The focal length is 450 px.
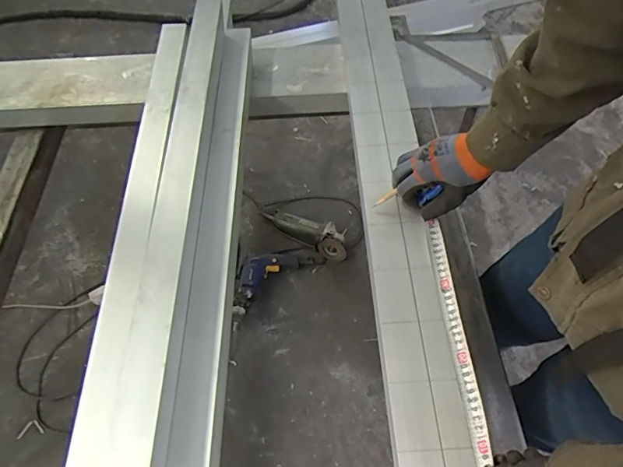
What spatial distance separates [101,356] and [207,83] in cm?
44.9

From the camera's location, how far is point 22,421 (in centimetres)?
117.3

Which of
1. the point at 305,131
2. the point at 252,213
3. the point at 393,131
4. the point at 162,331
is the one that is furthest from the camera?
the point at 305,131

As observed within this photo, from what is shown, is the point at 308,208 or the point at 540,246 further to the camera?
the point at 308,208

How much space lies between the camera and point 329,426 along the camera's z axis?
1.136 meters

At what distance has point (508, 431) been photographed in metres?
0.588

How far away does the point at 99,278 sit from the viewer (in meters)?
1.343

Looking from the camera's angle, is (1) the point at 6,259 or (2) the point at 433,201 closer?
(2) the point at 433,201

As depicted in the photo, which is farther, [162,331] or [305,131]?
[305,131]

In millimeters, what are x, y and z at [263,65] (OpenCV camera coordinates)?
(-96, -338, 899)

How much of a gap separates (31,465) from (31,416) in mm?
116

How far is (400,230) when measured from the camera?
2.107 ft

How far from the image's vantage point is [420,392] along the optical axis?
52.8 centimetres

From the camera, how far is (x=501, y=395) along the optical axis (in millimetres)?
613

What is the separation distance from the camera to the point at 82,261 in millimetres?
1377

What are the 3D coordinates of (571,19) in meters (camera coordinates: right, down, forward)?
(0.244, -0.201, 0.419)

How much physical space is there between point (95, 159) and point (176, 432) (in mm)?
1312

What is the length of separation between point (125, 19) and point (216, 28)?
1.498 m

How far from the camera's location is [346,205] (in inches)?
57.30

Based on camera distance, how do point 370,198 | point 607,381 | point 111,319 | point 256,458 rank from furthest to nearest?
point 256,458
point 370,198
point 111,319
point 607,381

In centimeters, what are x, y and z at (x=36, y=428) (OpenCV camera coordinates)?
(-70.3, 49.9, 114.3)

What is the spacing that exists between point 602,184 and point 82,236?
1415 millimetres

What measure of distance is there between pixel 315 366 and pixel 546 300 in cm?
80.9
